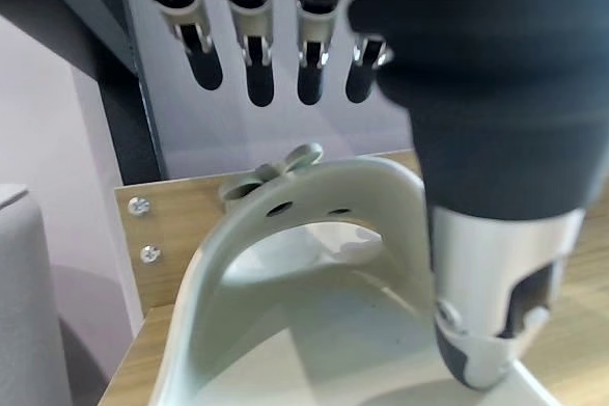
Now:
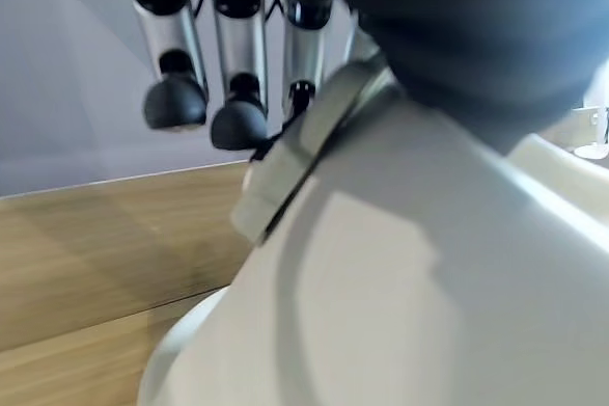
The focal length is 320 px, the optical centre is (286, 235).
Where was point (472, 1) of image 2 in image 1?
on the gripper
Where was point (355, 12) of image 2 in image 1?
on the gripper
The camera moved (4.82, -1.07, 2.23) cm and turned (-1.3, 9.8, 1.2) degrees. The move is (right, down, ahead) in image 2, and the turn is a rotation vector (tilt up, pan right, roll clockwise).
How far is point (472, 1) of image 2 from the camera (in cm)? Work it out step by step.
Same point in image 1: it moves with the camera, so can't triangulate
Estimated depth ≈ 4.6 cm
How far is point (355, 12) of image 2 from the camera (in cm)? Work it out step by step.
Same point in image 1: it moves with the camera, so can't triangulate
Estimated depth ≈ 5.7 cm
